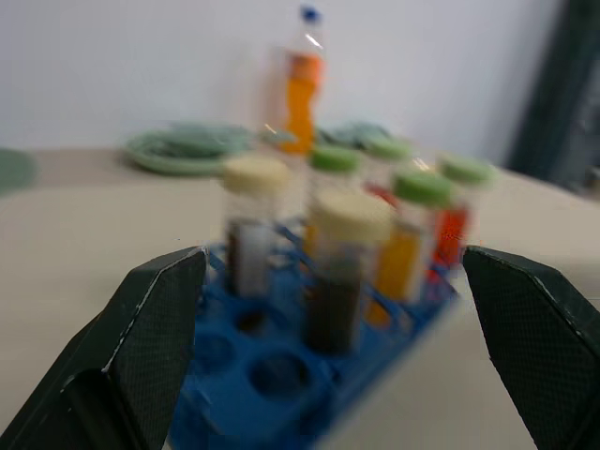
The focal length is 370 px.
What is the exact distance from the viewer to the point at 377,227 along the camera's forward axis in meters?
0.160

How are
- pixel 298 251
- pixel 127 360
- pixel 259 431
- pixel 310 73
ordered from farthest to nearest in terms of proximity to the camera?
1. pixel 310 73
2. pixel 298 251
3. pixel 259 431
4. pixel 127 360

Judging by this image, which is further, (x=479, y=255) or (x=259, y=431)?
(x=259, y=431)

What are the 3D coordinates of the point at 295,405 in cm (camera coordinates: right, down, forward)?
(-0.2, 7.4, 15.1)

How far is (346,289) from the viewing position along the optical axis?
0.557 feet

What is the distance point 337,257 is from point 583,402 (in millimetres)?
110

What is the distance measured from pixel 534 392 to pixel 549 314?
0.054ft

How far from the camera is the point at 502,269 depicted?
0.271 feet

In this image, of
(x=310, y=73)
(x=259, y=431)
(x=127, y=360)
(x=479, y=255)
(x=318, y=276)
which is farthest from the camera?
(x=310, y=73)

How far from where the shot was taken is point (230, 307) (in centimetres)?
20.4

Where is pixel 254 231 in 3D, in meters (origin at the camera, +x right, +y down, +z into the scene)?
(-0.024, 0.003, 0.197)

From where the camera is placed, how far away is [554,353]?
0.066m

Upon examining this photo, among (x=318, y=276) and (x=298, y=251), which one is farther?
(x=298, y=251)

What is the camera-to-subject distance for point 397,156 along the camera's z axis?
27.7 centimetres

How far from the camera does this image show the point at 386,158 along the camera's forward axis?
0.280m

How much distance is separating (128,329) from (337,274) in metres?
0.116

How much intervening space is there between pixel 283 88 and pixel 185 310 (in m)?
0.707

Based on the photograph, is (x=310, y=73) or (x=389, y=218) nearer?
(x=389, y=218)

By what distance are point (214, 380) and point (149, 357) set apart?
0.099 m

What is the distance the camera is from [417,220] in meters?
0.203

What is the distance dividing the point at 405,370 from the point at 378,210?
4.89 inches

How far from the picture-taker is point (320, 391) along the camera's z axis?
0.529ft

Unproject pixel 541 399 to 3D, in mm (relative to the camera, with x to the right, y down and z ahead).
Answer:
(46, 33, 69)
